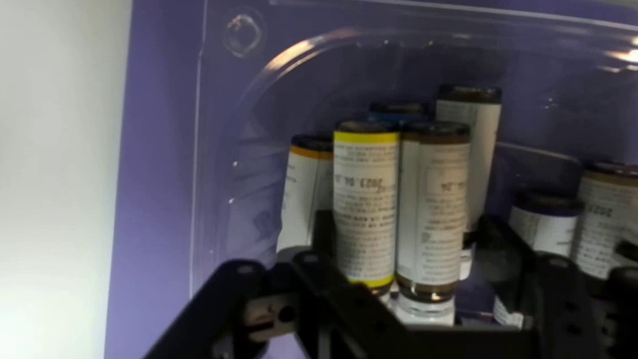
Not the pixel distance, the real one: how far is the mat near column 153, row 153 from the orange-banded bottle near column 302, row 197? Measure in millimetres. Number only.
86
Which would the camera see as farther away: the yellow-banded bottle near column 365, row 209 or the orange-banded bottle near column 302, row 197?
orange-banded bottle
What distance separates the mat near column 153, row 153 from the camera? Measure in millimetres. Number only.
206
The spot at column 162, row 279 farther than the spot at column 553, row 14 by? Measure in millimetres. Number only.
58
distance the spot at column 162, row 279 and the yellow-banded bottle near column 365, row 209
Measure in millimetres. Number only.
130
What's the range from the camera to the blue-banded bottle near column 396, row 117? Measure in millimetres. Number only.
158
